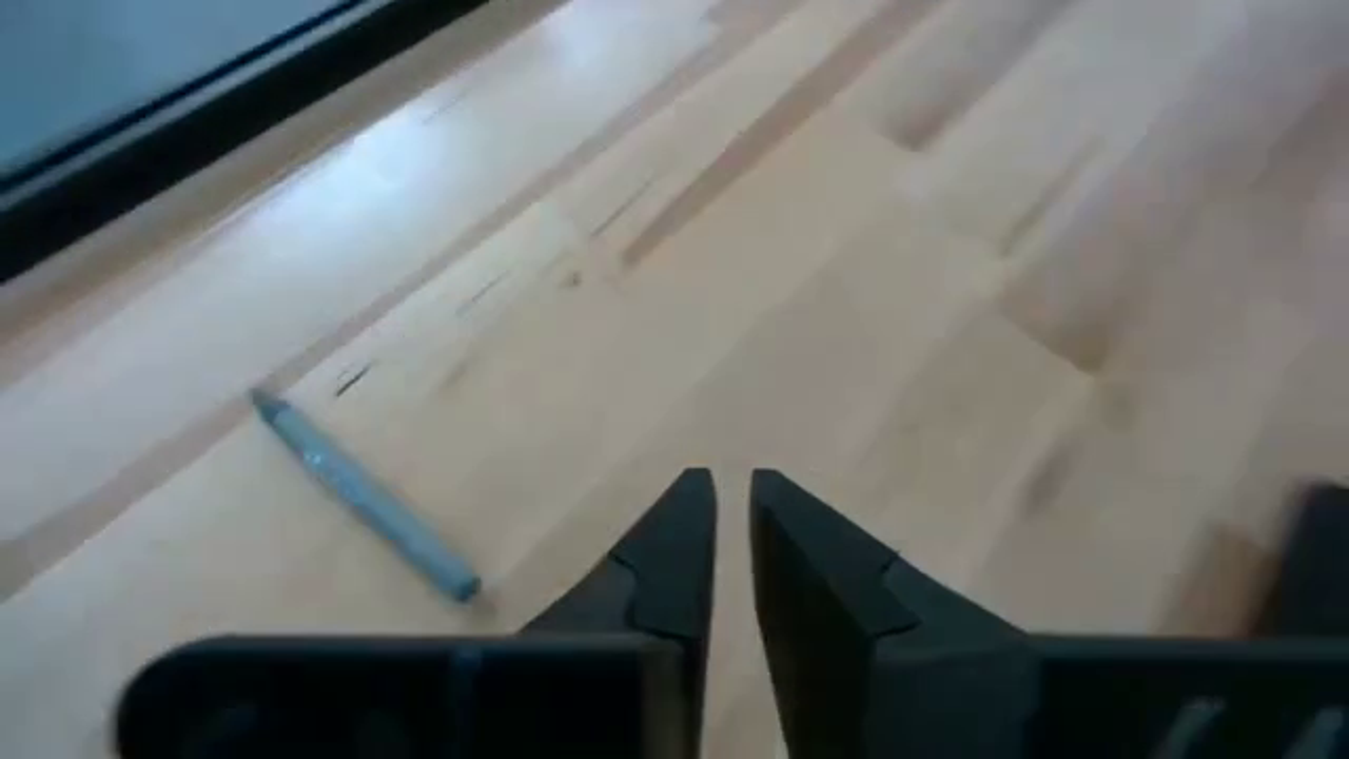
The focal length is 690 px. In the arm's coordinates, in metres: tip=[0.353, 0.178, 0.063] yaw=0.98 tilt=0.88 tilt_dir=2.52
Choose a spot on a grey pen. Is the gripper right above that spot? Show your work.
Grey pen: pixel (329, 464)
Where the gripper would land: (709, 611)
Offset right in the picture ~ -0.106 m
Offset up in the picture ~ 0.038 m
Picture right, in the arm's axes = (cos(yaw), sin(yaw)) = (cos(0.98), sin(0.98)) = (0.557, 0.830)
Picture up, in the arm's axes = (-sin(yaw), cos(yaw)) = (-0.830, 0.557)
Move = offset right * picture right + offset up * picture up = -0.106 * (0.557, 0.830) + 0.038 * (-0.830, 0.557) = (-0.091, -0.067) m
Target = tip + move = (0.353, 0.178) + (-0.091, -0.067) = (0.262, 0.111) m
Distance to move = sqrt((-0.091)**2 + (-0.067)**2) = 0.113 m
Lined up (within 0.02 m)? 0.113 >= 0.02, so no
